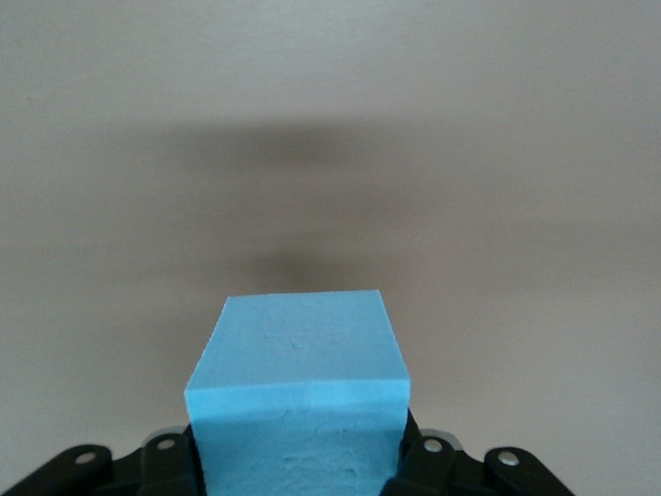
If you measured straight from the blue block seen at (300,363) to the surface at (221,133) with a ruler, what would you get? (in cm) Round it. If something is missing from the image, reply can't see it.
20 cm.
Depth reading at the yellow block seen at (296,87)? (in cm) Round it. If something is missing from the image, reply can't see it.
can't see it
